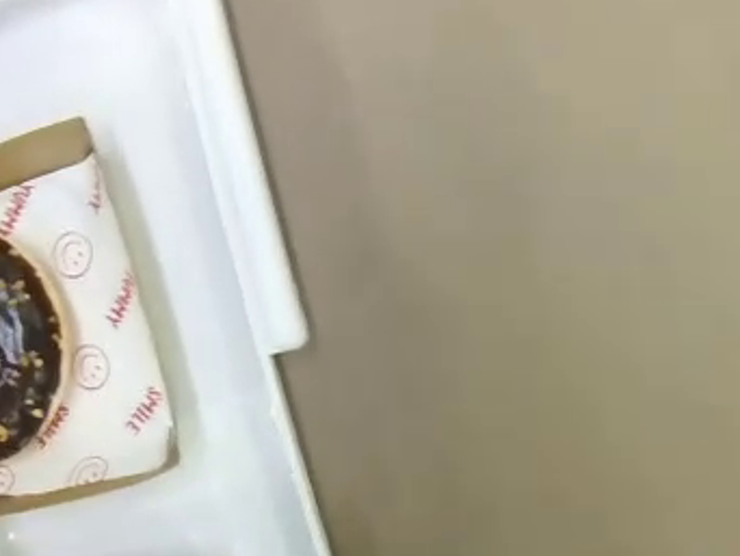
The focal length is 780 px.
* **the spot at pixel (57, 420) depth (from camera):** 11.7 in.
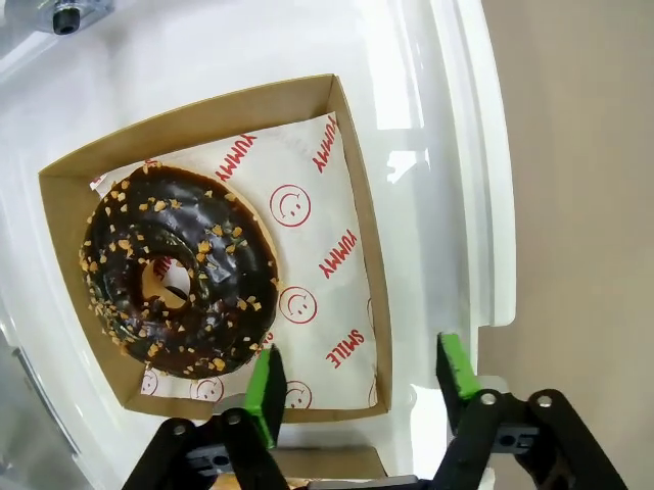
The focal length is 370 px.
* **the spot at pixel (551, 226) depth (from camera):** 5.8 in.
